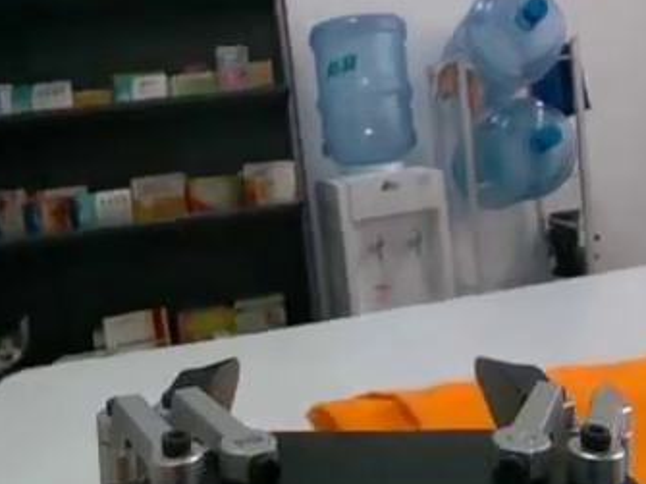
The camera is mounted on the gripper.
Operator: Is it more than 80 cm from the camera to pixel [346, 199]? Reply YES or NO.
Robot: YES
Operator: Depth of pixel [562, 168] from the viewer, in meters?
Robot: 1.665
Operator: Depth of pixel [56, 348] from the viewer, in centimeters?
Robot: 191.0
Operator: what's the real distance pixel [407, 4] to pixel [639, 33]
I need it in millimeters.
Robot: 827
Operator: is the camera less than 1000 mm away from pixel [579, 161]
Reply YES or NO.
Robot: NO
